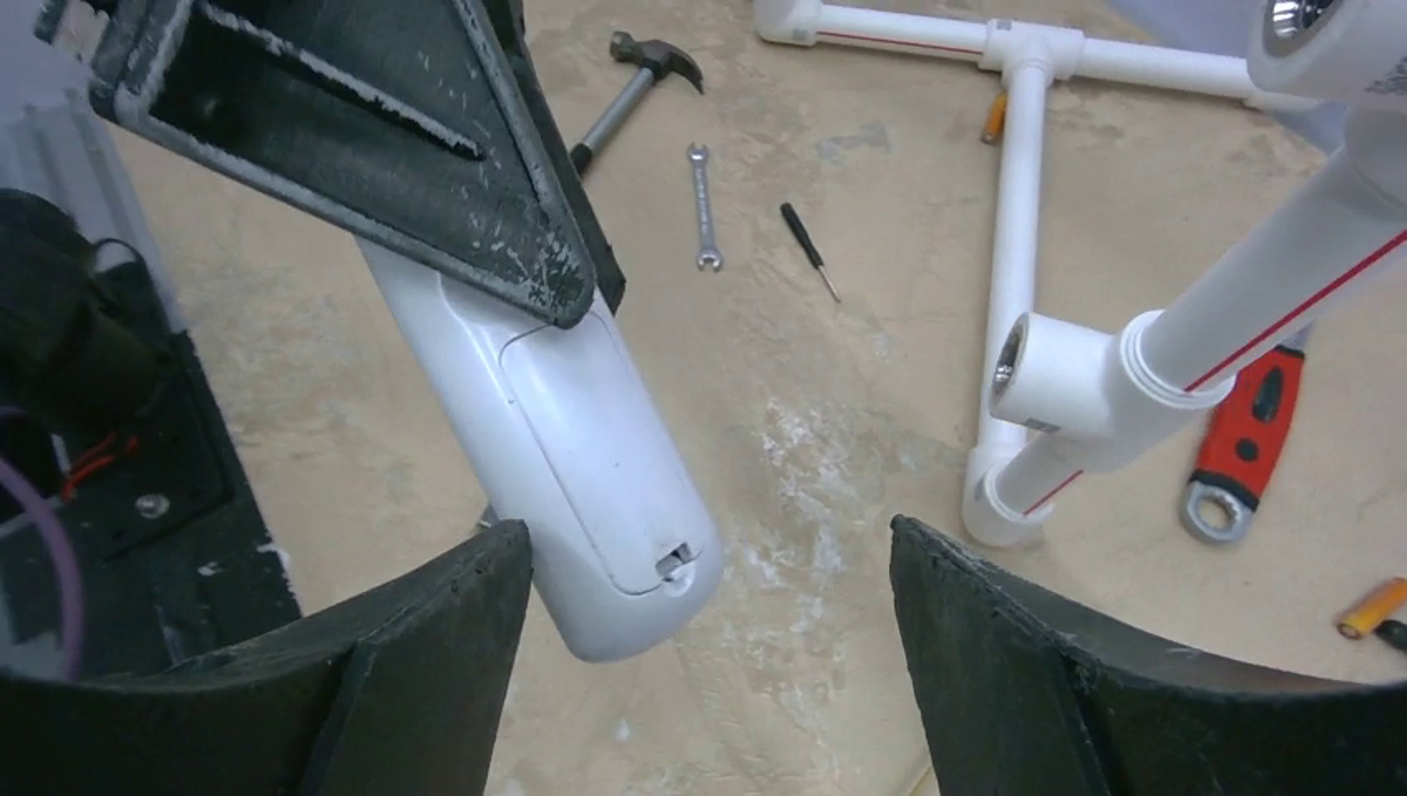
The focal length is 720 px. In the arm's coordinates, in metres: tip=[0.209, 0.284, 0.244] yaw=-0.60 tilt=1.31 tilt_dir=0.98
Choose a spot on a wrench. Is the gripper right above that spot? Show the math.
Wrench: pixel (710, 257)
Where the gripper would land: (708, 540)
Offset right in the image ≈ -0.007 m
Offset up in the image ≈ 0.256 m
Image right, in the arm's axes = (cos(yaw), sin(yaw)) = (cos(-0.60), sin(-0.60)) = (0.825, -0.565)
Image up, in the arm's axes = (-sin(yaw), cos(yaw)) = (0.565, 0.825)
Move = offset right * image right + offset up * image up = -0.007 * (0.825, -0.565) + 0.256 * (0.565, 0.825) = (0.139, 0.215) m
New position = tip + move = (0.209, 0.284) + (0.139, 0.215) = (0.348, 0.499) m
Distance to move = sqrt(0.139^2 + 0.215^2) = 0.256 m
Lined up (within 0.02 m)? 0.256 >= 0.02, so no
